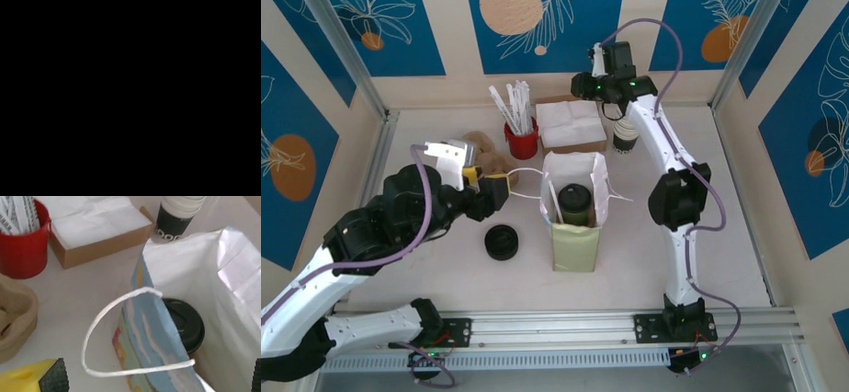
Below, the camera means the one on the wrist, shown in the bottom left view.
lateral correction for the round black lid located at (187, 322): Right.
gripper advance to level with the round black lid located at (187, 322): 259 mm.
